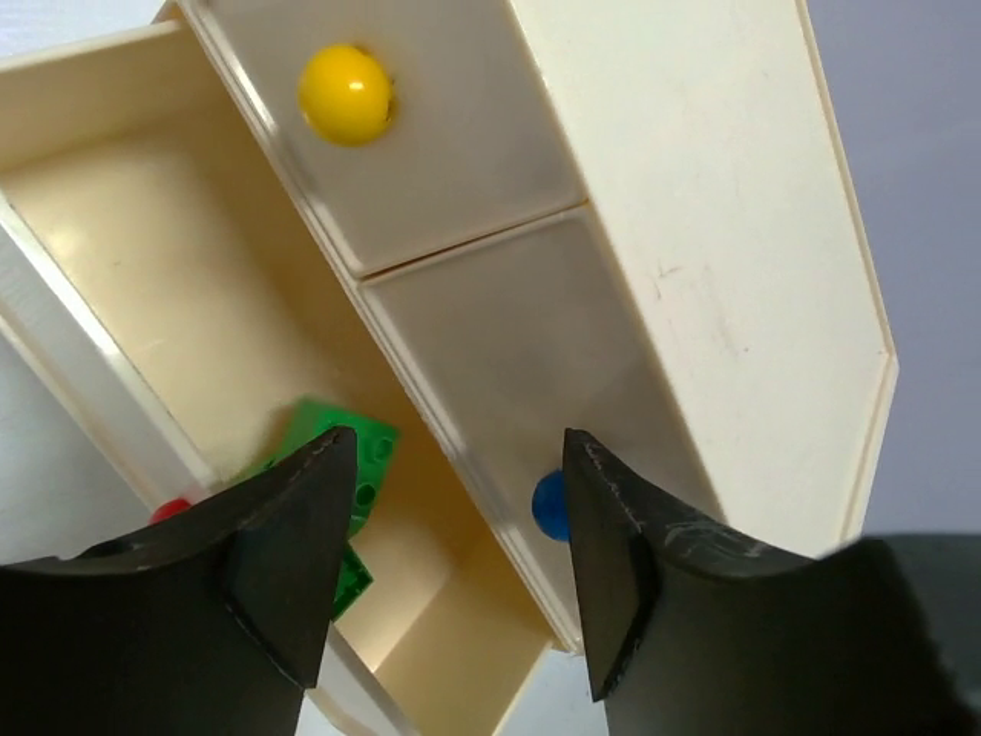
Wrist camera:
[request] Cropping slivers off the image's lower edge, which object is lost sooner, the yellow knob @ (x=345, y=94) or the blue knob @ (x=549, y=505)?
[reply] The blue knob
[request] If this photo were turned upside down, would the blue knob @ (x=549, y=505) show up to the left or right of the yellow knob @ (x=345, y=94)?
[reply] Left
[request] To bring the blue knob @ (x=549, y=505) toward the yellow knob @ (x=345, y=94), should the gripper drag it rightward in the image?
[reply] No
